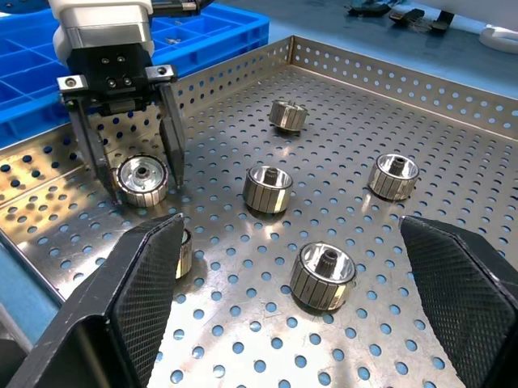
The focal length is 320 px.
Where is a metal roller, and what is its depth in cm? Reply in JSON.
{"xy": [394, 173], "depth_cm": 25.8}
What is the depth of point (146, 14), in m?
0.206
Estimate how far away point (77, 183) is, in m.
0.264
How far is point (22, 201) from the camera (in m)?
0.245
